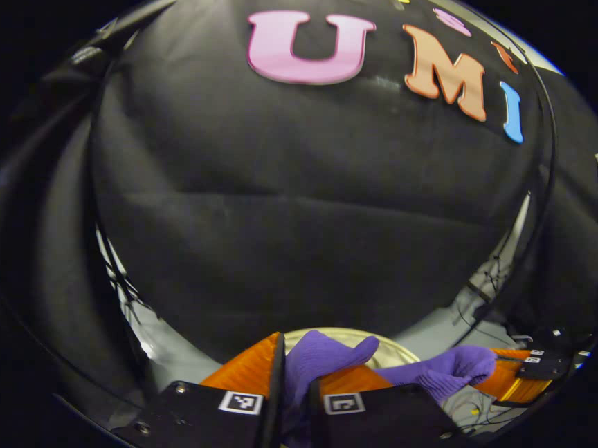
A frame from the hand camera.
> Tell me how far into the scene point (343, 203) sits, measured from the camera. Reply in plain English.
The z-distance from the camera to point (343, 203) is 50.9 centimetres.
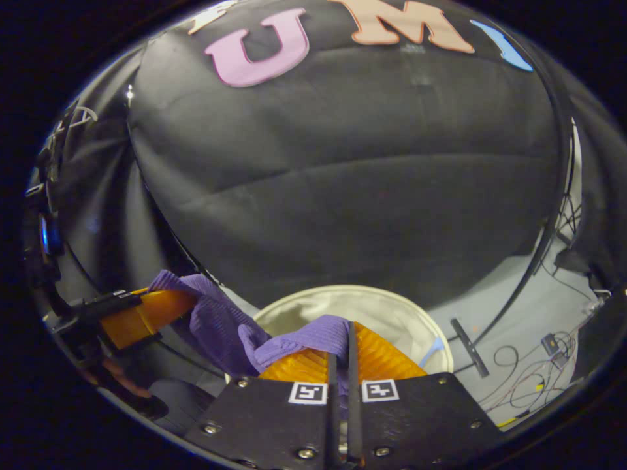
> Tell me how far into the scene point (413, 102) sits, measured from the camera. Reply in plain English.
The z-distance from the camera to point (413, 102) is 33.0 centimetres.
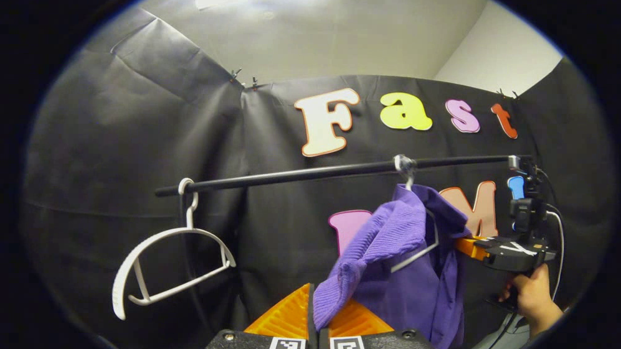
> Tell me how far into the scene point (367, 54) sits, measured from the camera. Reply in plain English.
The z-distance from the camera to point (367, 54) is 154.3 centimetres.
